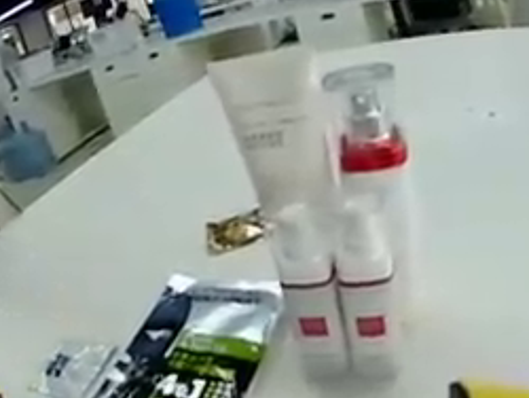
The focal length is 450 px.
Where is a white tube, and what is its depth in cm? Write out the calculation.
Position in the image: (267, 92)
Edges: (235, 141), (323, 125)
Size in pixels = √((323 - 235)² + (141 - 125)²) = 89 px
Actual size ≈ 4.9 cm
Distance from the camera = focal length × actual size / size in pixels = 450 × 4.9 / 89 = 24.8 cm
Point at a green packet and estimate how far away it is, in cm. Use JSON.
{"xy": [174, 390], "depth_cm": 27.2}
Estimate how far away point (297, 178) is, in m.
0.241
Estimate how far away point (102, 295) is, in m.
0.407
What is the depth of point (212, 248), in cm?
42.2
